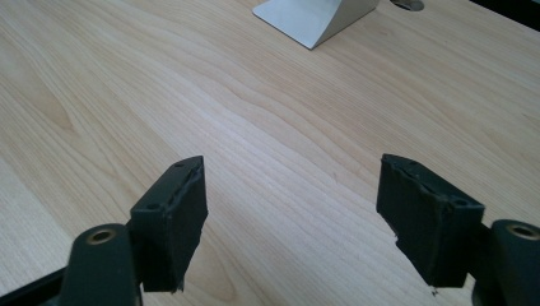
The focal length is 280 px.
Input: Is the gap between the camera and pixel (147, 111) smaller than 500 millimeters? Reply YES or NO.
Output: YES
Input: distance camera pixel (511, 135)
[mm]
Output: 245 millimeters
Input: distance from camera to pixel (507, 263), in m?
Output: 0.054 meters
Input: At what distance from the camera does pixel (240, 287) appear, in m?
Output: 0.151 meters
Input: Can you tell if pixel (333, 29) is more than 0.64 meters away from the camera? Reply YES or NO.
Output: NO
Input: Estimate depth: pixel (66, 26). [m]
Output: 0.245 meters
